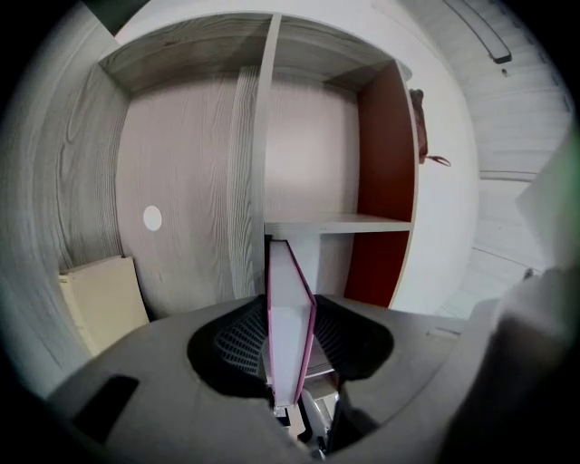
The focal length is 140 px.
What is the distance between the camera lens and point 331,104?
0.772 feet

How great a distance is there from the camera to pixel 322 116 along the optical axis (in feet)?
0.78

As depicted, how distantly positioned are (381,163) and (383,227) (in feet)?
0.47

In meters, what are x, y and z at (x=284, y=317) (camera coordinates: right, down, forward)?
(-0.005, 0.057, 0.080)

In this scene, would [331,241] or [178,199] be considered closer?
[178,199]

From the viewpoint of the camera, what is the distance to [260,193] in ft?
0.37

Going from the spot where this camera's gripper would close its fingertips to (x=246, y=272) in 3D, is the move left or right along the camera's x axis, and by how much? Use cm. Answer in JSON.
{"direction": "left", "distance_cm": 9.9}

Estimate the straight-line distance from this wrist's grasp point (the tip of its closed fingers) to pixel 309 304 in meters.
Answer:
0.03

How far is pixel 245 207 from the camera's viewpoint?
24.0 cm

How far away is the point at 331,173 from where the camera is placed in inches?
10.53

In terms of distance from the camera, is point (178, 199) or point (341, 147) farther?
point (341, 147)

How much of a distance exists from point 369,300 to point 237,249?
28.5cm

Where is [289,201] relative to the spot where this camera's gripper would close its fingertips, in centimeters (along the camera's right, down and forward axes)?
(-1.1, -10.7, 15.2)

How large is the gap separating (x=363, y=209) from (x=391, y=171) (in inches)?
3.77

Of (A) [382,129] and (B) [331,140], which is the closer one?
(A) [382,129]

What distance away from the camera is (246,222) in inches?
9.64

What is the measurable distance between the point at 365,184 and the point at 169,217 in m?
0.40

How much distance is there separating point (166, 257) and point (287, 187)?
0.953 ft

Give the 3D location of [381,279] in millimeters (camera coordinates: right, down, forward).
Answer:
(167, 93, 218)

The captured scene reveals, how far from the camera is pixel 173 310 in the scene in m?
0.24

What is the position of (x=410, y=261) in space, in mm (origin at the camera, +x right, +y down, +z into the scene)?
(421, 114, 390)

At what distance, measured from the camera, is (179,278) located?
237 millimetres

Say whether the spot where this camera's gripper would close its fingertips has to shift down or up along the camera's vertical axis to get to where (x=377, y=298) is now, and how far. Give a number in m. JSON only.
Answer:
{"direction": "down", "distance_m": 0.080}

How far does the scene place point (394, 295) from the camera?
192mm

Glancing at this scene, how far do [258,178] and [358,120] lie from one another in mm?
315
